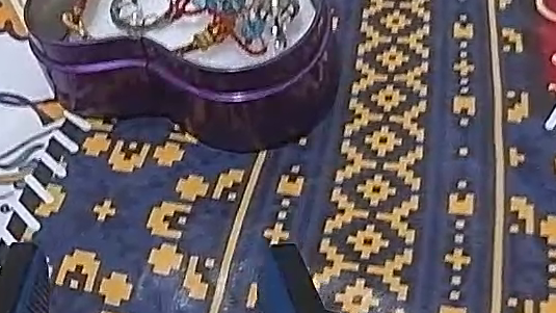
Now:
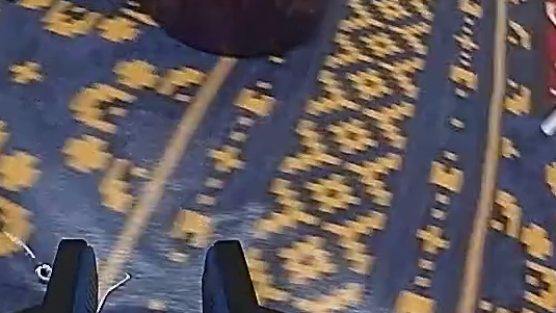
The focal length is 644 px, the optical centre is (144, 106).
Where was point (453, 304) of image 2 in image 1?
[484, 307]
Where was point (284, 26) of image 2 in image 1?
[301, 112]
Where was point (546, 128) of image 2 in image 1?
[548, 124]
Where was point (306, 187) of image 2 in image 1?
[345, 241]
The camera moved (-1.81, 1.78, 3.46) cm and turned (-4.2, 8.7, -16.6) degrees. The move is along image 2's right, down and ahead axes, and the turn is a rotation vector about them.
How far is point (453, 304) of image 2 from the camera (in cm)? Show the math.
In image 1: (484, 307)
Lens distortion: too large to triangulate
Depth ~ 11.9 cm
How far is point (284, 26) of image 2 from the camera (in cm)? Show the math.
In image 1: (301, 112)
Lens distortion: small
Without the rotation = (301, 112) rotated by (4.2, -8.7, 16.6) degrees = (200, 95)
Disparity in x = 200 - 284 = -84 px
Pixels from centre = 200 - 144 = 56 px
Depth = (focal length * move right - pixels from centre * move ahead) / disparity = (644 * (-1.81) - 56 * 3.46) / (-84) = (-1165.64 - 193.76) / (-84) = -1359.4 / (-84) = 16.2 cm
